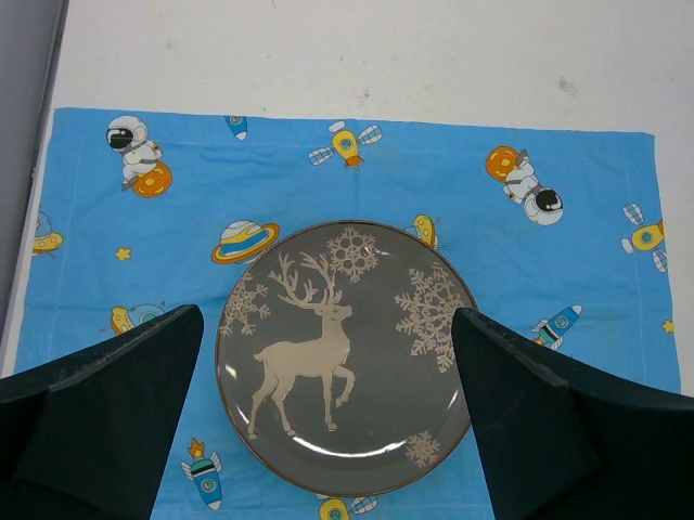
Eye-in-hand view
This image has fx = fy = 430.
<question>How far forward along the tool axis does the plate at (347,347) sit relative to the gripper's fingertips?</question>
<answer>0.087 meters from the fingertips.</answer>
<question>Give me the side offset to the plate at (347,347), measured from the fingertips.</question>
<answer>It comes to 0.009 meters right.</answer>
